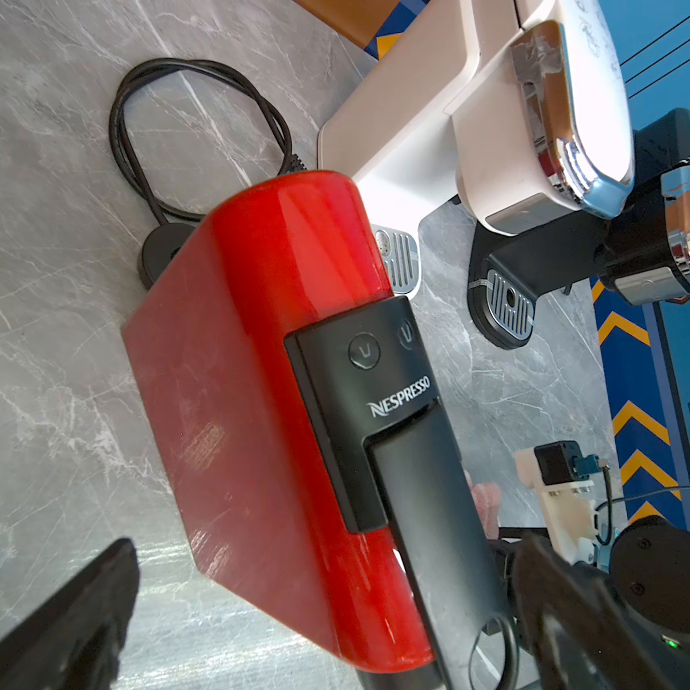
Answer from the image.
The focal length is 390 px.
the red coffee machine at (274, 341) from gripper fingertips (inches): 3
